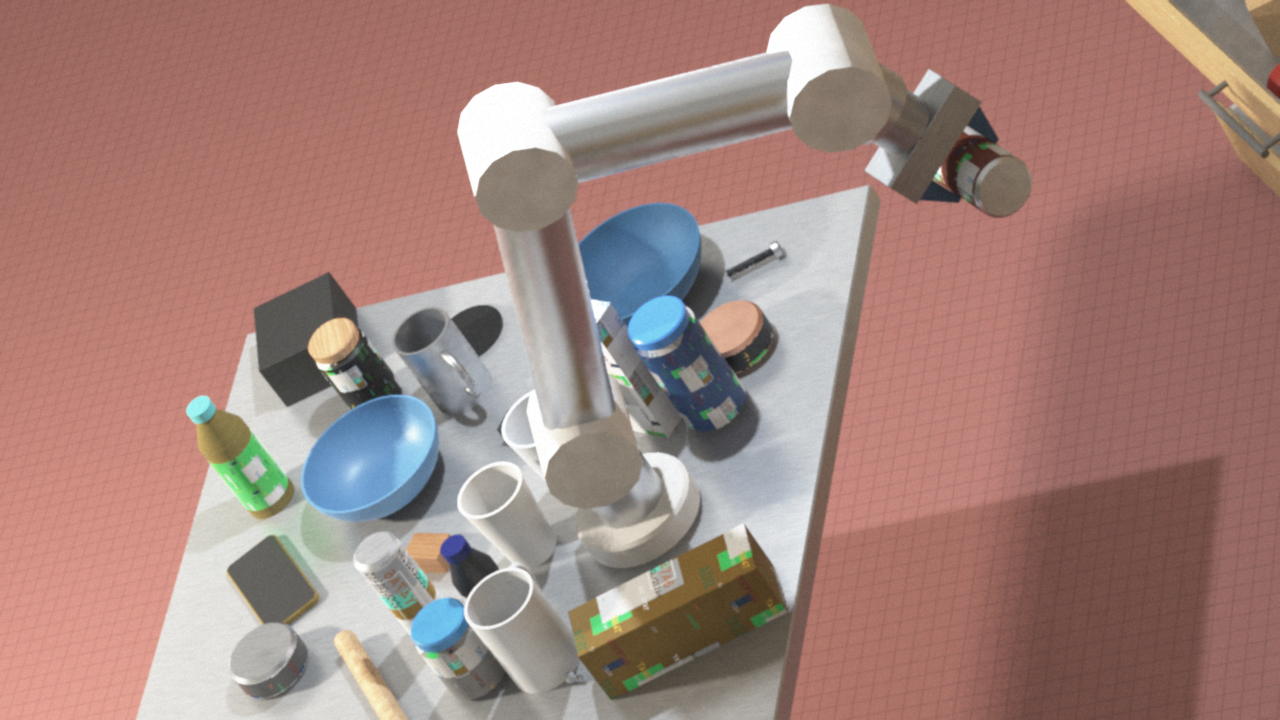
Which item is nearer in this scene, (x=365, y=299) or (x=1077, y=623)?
(x=1077, y=623)

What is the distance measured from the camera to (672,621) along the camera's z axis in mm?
4905

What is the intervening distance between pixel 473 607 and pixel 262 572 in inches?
17.05

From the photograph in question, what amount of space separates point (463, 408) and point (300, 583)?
0.274m

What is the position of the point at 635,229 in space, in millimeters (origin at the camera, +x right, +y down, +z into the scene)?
(-5, -148, 5411)

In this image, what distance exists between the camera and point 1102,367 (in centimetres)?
590.7

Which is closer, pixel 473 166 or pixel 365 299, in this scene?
pixel 473 166

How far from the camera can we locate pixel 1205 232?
5983 millimetres

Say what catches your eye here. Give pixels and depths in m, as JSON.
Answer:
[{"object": "box", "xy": [294, 334], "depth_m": 5.526}, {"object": "cup", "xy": [507, 514], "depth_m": 5.093}]

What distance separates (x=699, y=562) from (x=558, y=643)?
18.4 cm

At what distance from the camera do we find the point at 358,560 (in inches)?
200.32

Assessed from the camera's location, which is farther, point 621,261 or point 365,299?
point 365,299

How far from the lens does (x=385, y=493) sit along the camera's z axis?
5.356 metres

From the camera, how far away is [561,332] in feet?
16.064

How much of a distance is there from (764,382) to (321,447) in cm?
54.0

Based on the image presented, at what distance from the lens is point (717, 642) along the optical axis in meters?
4.934

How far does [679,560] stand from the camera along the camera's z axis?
4.942 meters

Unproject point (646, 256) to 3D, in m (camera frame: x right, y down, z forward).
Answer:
(0.007, -0.117, 5.409)
